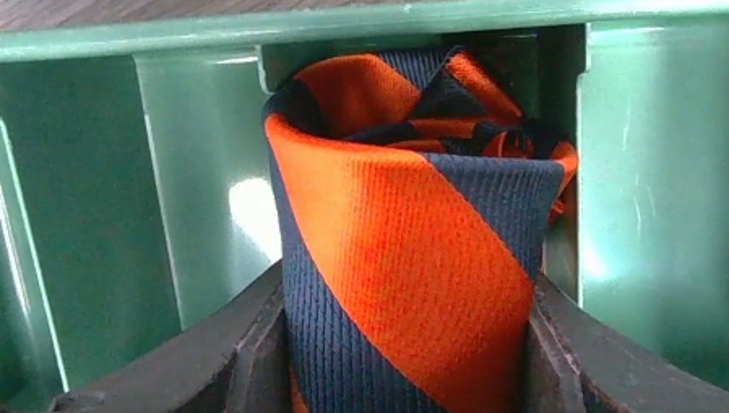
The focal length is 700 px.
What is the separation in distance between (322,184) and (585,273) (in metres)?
0.14

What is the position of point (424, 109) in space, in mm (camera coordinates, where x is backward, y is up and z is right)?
(-138, 19, 12)

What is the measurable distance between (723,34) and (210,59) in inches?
5.80

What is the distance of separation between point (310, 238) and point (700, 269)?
152 mm

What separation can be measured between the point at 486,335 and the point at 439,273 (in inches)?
0.55

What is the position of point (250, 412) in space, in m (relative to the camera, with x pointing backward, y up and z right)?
(-0.096, -0.027, -0.015)

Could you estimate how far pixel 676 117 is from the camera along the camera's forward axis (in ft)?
0.65

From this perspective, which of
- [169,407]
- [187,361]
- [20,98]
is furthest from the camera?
[20,98]

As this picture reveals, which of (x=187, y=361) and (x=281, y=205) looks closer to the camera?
(x=187, y=361)

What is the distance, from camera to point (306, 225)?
0.11 meters

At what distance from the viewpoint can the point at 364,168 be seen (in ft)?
0.33

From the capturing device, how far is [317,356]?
4.44 inches

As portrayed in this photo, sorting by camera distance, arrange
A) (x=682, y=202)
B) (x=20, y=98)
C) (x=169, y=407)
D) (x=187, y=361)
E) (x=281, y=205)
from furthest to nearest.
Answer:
(x=682, y=202) → (x=20, y=98) → (x=281, y=205) → (x=187, y=361) → (x=169, y=407)

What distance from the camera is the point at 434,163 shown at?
0.323 feet

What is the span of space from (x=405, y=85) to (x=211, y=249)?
112 millimetres

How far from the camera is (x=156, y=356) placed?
0.09 metres

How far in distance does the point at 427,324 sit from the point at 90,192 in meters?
0.12

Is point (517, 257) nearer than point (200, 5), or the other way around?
point (517, 257)

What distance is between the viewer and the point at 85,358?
0.19 meters

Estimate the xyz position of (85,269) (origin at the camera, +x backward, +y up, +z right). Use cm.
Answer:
(-19.0, -1.6, -7.3)

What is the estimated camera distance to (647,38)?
7.52 inches

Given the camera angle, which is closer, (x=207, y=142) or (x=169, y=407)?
(x=169, y=407)

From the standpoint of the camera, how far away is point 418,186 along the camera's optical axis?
0.325ft
